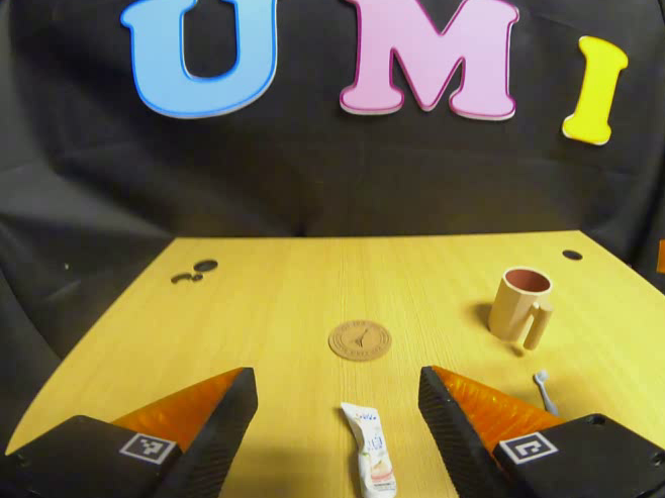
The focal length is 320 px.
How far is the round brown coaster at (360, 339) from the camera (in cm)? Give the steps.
True span: about 9.3 cm
Opposite edges: (327, 340), (392, 340)
Span in the image = 392 - 327 = 65 px
Distance = focal length * true span / span in the image = 320 * 9.3 / 65 = 45.8 cm
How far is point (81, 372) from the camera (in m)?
0.31
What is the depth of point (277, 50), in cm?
48.4
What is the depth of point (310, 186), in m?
0.65
